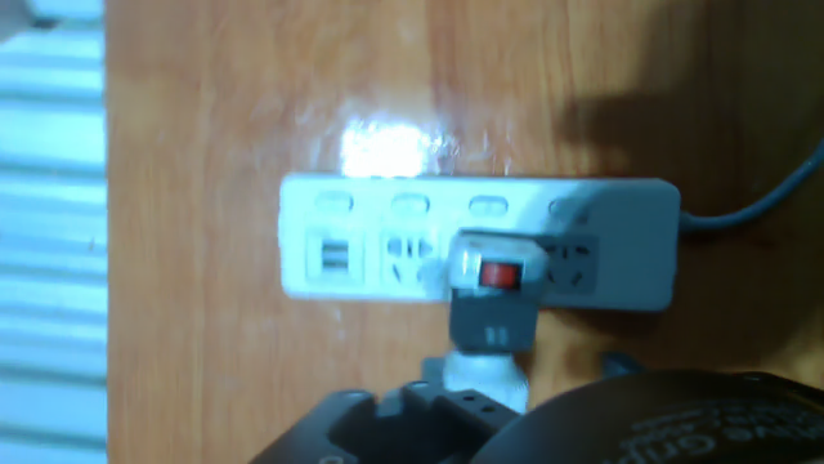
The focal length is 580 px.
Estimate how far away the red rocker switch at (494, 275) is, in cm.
24.6
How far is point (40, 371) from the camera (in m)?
0.38
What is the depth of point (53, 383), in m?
0.38
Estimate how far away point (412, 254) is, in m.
0.32
